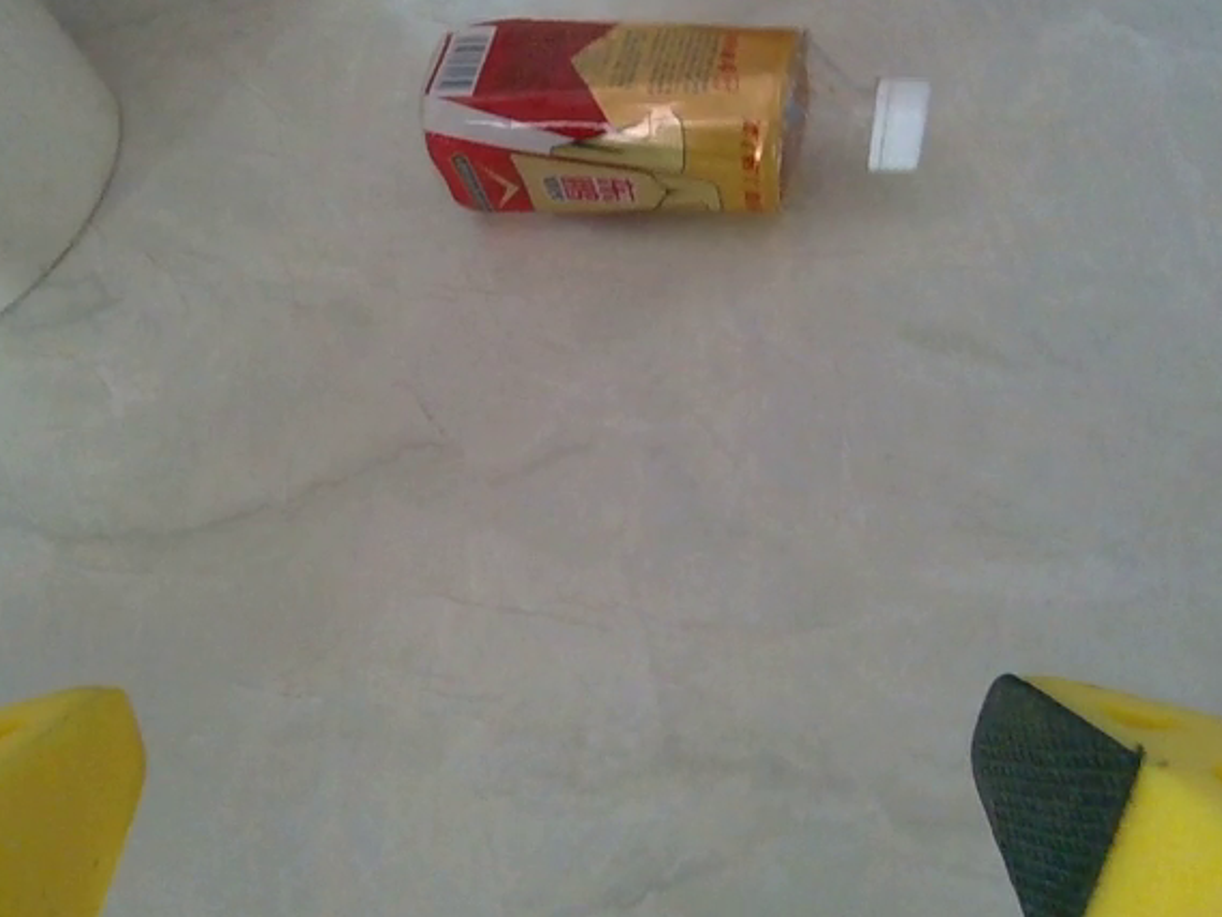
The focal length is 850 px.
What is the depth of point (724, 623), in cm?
26.8
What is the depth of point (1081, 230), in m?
0.29
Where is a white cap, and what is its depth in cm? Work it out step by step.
Pixel: (900, 99)
Edges: (893, 171), (904, 79)
Size in pixels = √((904 - 893)² + (171 - 79)²) = 93 px
Physical size ≈ 3.0 cm
Depth = focal length · physical size / size in pixels = 850 · 3.0 / 93 = 27.4 cm
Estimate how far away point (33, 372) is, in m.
0.41
